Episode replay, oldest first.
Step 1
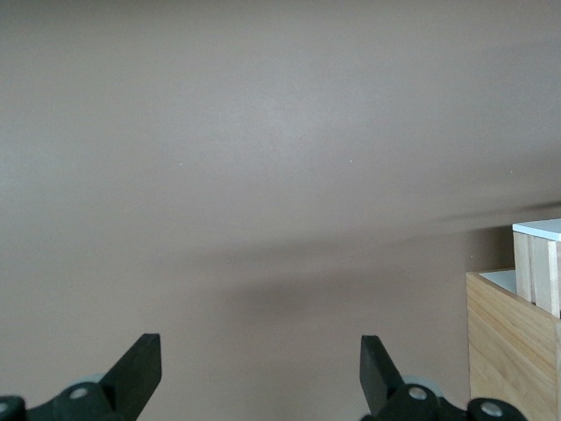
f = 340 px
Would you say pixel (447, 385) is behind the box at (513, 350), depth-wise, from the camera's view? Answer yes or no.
Yes
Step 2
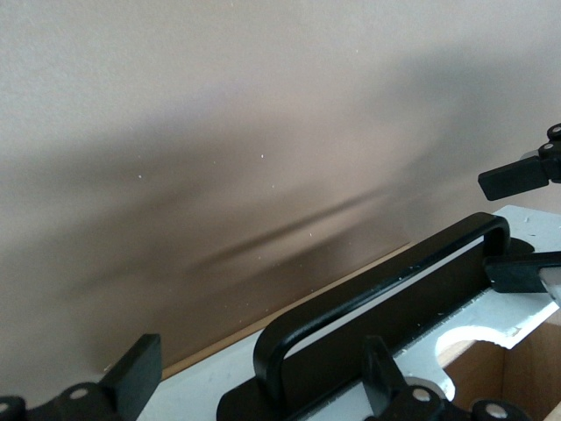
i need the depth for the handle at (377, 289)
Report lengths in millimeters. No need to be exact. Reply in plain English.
165 millimetres.
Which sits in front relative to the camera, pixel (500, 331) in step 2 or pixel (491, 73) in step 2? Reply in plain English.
Pixel (500, 331) in step 2, I think.
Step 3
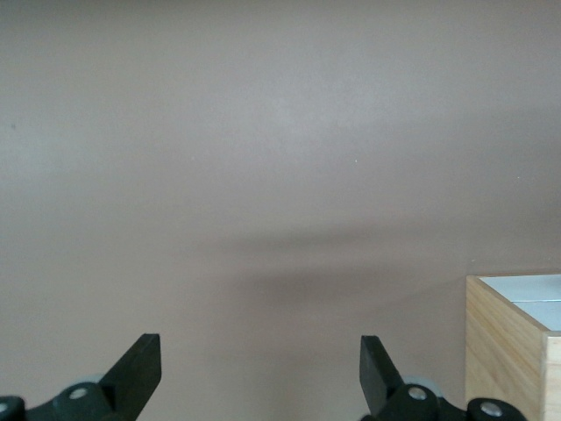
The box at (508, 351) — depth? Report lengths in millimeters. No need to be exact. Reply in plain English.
The camera is 450 millimetres from the box at (508, 351).
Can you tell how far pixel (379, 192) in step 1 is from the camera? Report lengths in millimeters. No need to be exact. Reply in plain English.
It's 550 millimetres away.
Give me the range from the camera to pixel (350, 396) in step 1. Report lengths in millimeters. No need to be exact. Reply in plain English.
The camera is 603 millimetres from pixel (350, 396) in step 1.
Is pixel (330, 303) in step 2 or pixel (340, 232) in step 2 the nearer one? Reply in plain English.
pixel (330, 303) in step 2
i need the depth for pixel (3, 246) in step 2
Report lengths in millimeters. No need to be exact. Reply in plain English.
207 millimetres, roughly.
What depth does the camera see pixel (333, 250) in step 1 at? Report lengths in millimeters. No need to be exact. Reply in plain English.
Pixel (333, 250) in step 1 sits about 566 millimetres away.
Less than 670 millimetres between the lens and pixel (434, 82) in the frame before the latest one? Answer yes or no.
Yes
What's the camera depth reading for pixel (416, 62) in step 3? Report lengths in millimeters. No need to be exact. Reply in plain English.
Pixel (416, 62) in step 3 sits about 519 millimetres away.
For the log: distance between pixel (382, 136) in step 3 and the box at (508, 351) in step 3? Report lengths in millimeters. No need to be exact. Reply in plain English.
Best guess: 352 millimetres.
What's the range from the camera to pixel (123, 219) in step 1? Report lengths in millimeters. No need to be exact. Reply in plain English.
Around 567 millimetres.
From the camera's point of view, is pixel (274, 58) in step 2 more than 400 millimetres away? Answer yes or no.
No
